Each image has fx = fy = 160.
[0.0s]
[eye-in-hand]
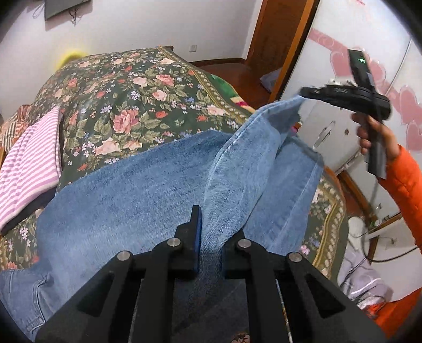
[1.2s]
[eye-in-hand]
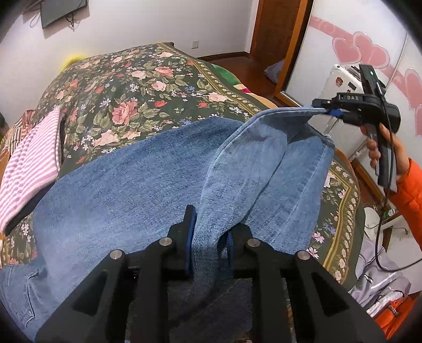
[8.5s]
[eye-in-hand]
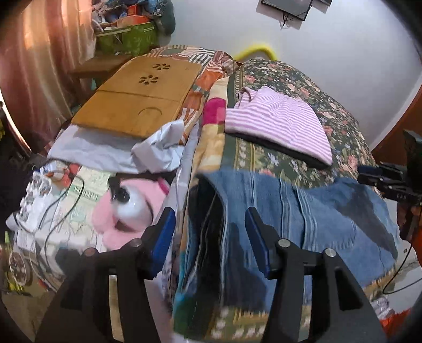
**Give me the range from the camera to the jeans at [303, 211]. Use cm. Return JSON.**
{"estimate_cm": 19.9}

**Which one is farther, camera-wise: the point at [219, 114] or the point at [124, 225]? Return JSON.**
{"estimate": "point at [219, 114]"}

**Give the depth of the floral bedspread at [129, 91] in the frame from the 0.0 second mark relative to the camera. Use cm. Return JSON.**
{"estimate_cm": 31.2}

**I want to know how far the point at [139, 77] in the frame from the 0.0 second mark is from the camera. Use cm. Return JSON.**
{"estimate_cm": 34.7}

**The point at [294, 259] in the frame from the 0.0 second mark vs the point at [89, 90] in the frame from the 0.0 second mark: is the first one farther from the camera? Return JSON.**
{"estimate": false}

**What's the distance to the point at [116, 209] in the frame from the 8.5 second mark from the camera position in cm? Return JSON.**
{"estimate_cm": 25.4}

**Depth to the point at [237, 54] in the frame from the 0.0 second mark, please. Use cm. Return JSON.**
{"estimate_cm": 190.2}

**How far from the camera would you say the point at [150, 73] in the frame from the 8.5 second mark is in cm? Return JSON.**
{"estimate_cm": 53.6}

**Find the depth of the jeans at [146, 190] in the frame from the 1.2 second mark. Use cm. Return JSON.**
{"estimate_cm": 13.7}

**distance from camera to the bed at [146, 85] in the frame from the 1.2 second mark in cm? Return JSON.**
{"estimate_cm": 32.0}

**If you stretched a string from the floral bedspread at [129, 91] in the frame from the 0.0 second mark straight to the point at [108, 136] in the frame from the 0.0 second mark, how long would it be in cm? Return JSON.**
{"estimate_cm": 12.3}

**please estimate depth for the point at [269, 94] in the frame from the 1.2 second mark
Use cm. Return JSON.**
{"estimate_cm": 135.7}

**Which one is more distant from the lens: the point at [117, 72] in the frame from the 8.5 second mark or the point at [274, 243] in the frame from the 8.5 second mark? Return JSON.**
{"estimate": "point at [117, 72] in the frame from the 8.5 second mark"}

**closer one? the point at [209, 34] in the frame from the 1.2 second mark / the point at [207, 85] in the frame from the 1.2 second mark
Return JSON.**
{"estimate": "point at [207, 85] in the frame from the 1.2 second mark"}

